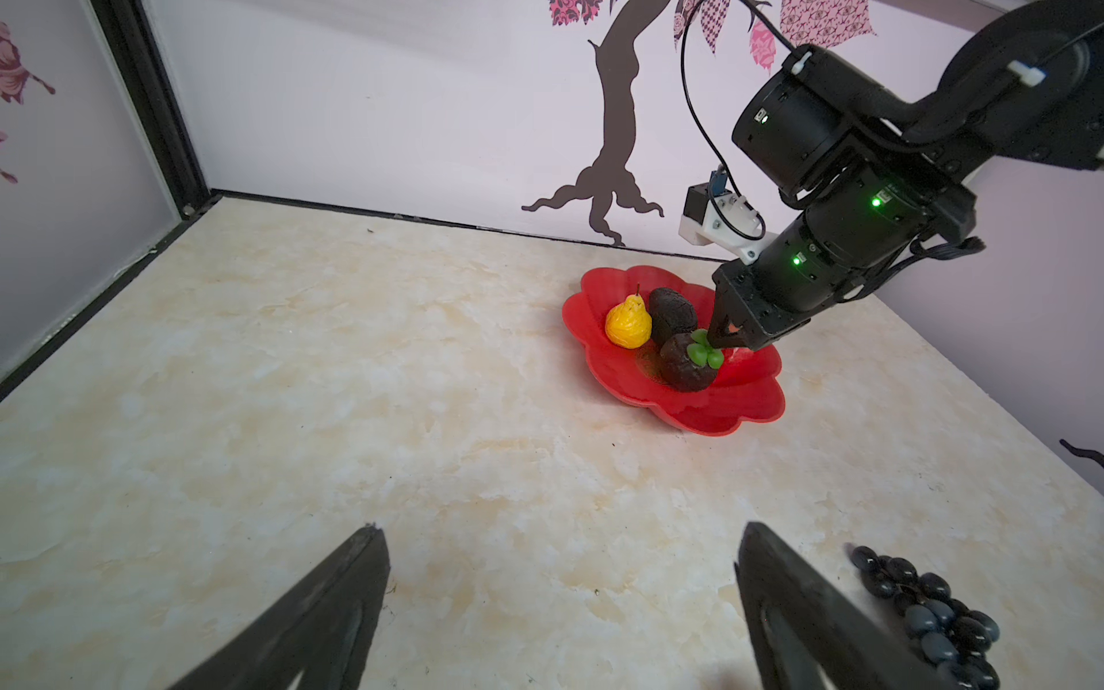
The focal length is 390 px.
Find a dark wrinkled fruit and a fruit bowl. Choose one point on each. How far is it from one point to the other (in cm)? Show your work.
Dark wrinkled fruit: at (673, 314), depth ~ 45.7 cm
Fruit bowl: at (745, 396), depth ~ 42.0 cm
Offset in the image plane ~ 10.8 cm
Depth offset = 45.7 - 42.0 = 3.7 cm
Total distance = sqrt(offset in the image plane**2 + depth offset**2) = sqrt(10.8**2 + 3.7**2) = 11.4 cm
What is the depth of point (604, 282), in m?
0.488
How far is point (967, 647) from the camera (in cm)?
26.1
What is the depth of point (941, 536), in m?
0.376
